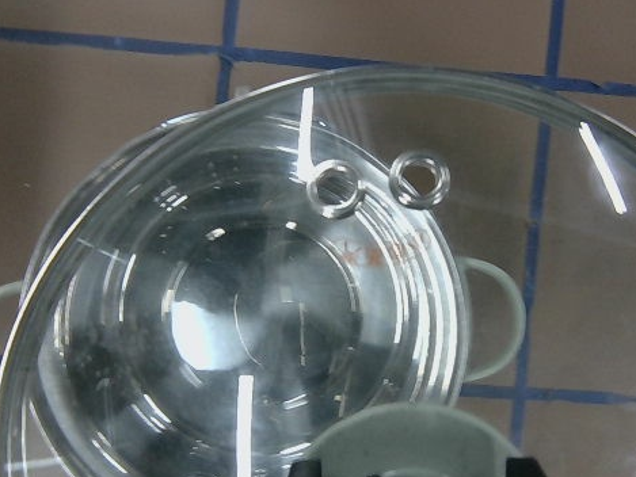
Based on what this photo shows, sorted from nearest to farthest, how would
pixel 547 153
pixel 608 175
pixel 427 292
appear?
pixel 608 175
pixel 427 292
pixel 547 153

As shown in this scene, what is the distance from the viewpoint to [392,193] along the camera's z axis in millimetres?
240

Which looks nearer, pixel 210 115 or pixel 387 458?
pixel 387 458

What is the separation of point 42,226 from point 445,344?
326mm

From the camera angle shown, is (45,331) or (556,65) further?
(556,65)

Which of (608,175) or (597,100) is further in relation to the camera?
(597,100)

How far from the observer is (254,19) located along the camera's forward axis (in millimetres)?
477

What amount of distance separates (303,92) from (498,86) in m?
0.056

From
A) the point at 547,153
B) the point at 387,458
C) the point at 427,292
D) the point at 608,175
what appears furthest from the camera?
the point at 547,153

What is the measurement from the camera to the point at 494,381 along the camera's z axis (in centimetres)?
47.7

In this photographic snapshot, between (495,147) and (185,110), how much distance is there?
0.232 meters

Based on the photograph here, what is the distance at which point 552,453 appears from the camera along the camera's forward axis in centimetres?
47.7

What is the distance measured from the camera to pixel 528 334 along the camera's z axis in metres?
0.477

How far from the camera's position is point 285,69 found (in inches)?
18.79

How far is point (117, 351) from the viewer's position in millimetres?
238

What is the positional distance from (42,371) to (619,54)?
453mm

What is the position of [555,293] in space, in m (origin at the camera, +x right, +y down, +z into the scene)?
(0.184, 0.042, 0.476)

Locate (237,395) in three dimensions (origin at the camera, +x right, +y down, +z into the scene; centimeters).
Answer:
(-3.7, 7.3, 29.5)

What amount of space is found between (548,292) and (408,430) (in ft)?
1.181

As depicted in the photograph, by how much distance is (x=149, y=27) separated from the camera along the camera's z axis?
0.479m

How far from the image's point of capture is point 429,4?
475mm

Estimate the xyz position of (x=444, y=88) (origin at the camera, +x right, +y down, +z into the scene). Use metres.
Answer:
(0.037, -0.043, 0.183)

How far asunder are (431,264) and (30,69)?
1.142 feet
